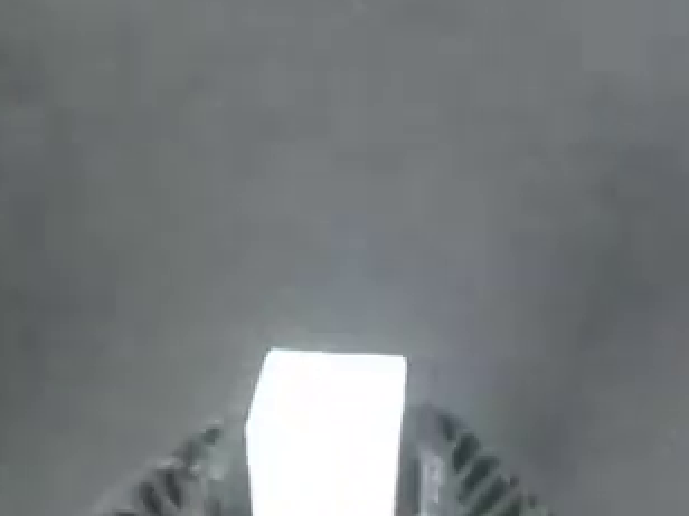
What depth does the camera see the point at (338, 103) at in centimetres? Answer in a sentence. The distance between the lens and the point at (338, 103) is 19.9 centimetres.
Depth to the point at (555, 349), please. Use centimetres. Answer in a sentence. Seen from the camera, the point at (555, 349) lies at a depth of 20.0 centimetres.
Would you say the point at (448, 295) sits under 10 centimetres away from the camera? No.
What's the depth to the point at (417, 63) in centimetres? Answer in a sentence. The depth of the point at (417, 63) is 19.8 centimetres.
